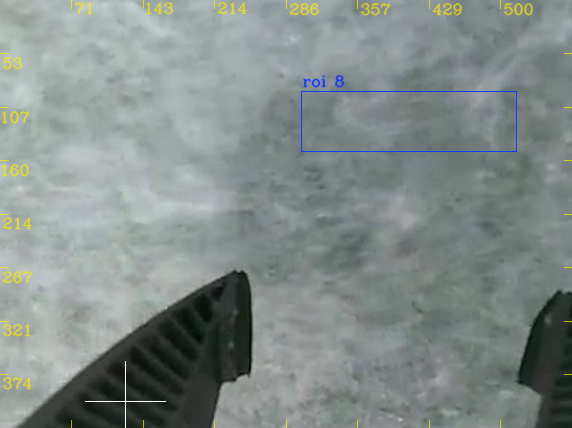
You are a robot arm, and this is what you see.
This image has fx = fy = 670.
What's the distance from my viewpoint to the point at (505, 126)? 13.0cm
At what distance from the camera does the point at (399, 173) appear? 13.2cm
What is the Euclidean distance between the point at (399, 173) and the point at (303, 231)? 2.2cm
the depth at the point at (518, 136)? 13.0cm
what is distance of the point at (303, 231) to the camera 13.4cm
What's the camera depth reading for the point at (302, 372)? 13.9cm
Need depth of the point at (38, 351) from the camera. 14.1cm
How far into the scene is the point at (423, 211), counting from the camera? 13.3cm
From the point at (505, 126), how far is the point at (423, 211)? 2.3cm
